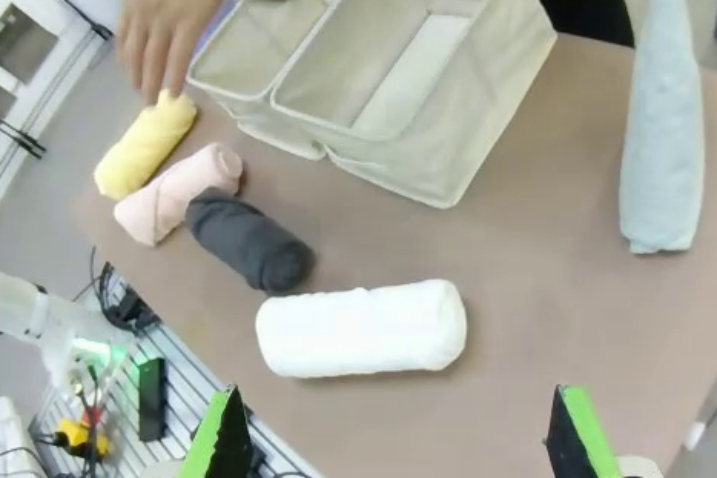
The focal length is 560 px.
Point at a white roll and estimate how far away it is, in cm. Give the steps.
Position in the image: (396, 328)
Opposite edges: (359, 289), (364, 372)
Size in the image = √((364 - 359)² + (372 - 289)²) = 83 px
Actual size ≈ 8.1 cm
Distance from the camera = focal length · actual size / size in the image = 560 · 8.1 / 83 = 54.7 cm
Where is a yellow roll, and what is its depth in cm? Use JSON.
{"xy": [161, 125], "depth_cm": 90.2}
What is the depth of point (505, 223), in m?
0.59
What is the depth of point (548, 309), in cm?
52.6
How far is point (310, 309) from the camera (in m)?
0.55
